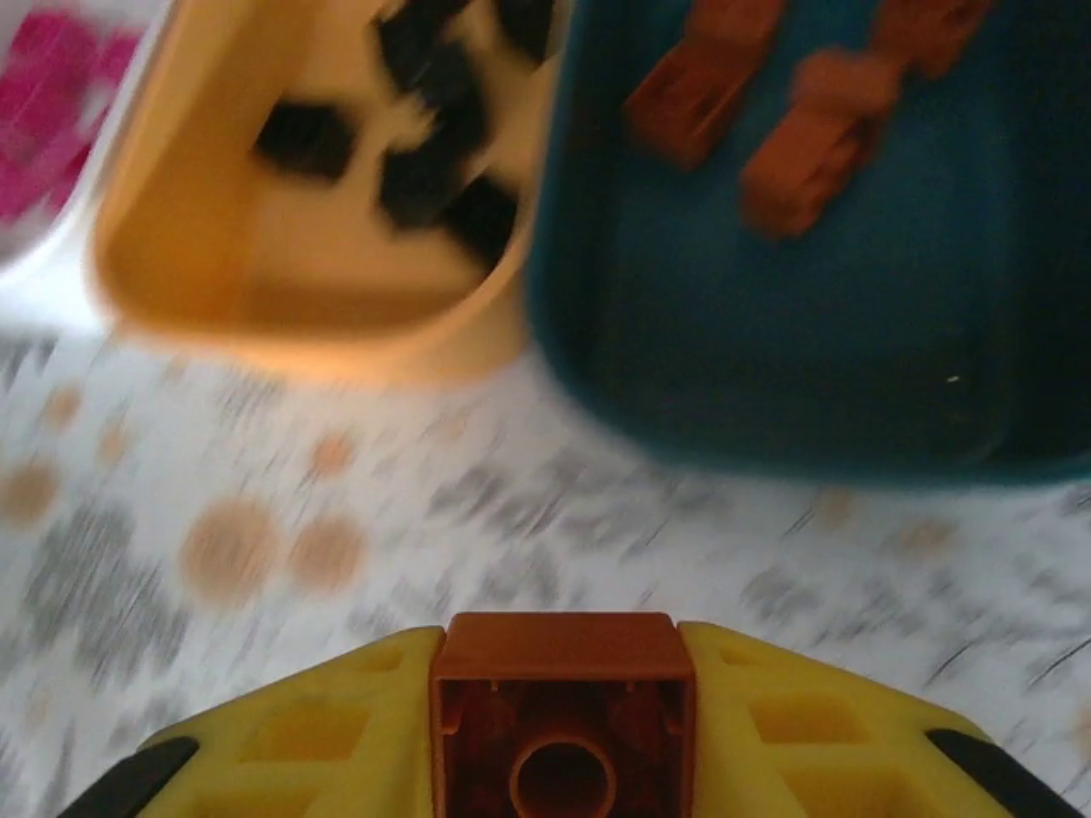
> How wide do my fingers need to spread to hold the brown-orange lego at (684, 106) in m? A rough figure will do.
~0.04 m
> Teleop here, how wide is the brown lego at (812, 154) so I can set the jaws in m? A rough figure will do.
~0.03 m
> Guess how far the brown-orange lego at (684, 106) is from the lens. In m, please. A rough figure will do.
~0.24 m
